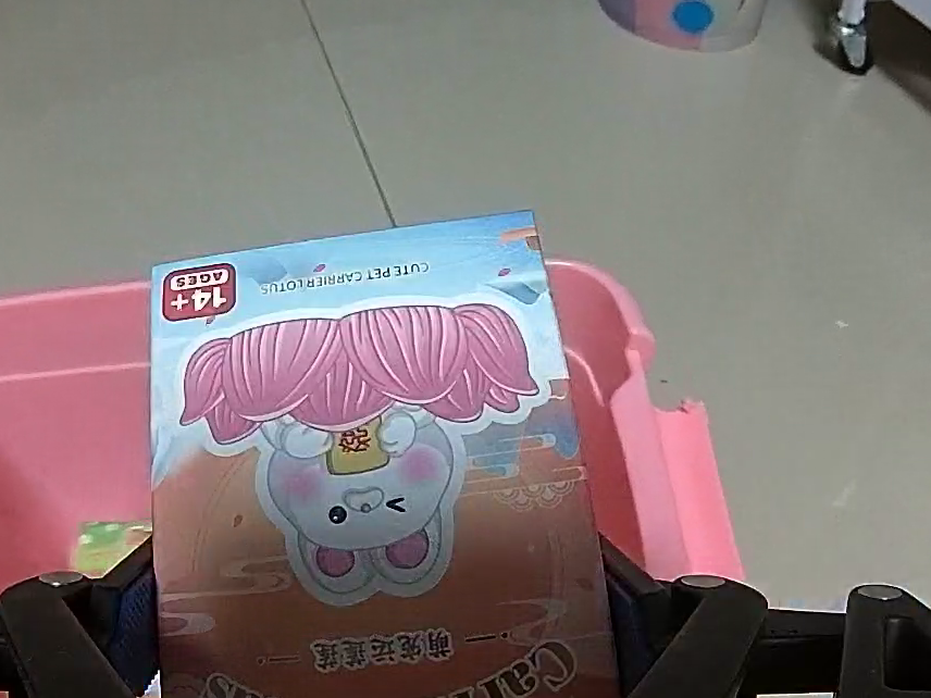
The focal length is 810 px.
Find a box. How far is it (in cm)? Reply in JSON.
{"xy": [376, 543], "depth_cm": 10.7}
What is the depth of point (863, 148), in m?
0.551
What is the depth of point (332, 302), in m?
0.121
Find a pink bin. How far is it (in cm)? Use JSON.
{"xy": [14, 411], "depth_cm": 30.9}
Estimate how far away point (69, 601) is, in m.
0.095
